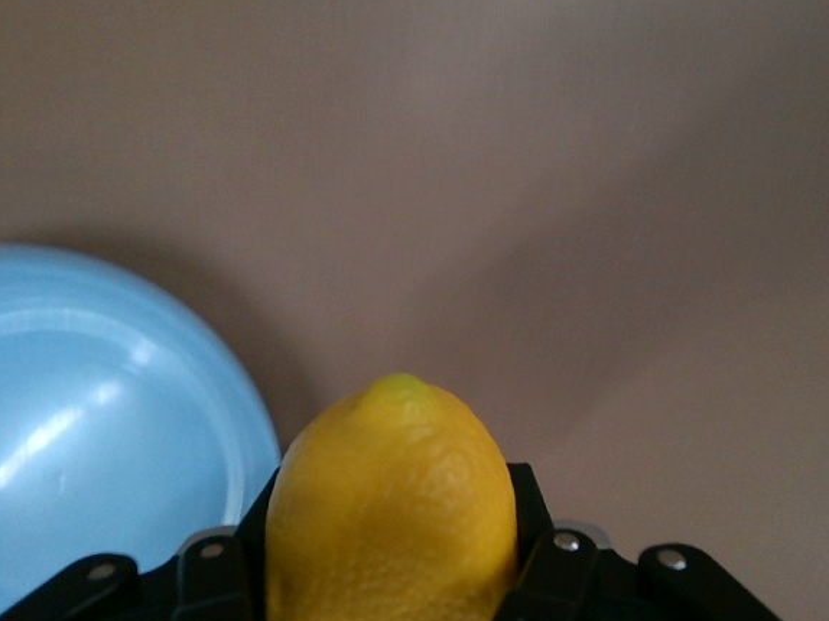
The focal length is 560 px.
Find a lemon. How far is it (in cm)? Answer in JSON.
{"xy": [393, 513], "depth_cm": 11.1}
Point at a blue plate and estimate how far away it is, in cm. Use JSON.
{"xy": [126, 438], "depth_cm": 22.6}
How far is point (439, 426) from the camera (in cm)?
12.5
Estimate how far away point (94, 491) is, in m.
0.227
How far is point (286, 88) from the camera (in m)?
0.227
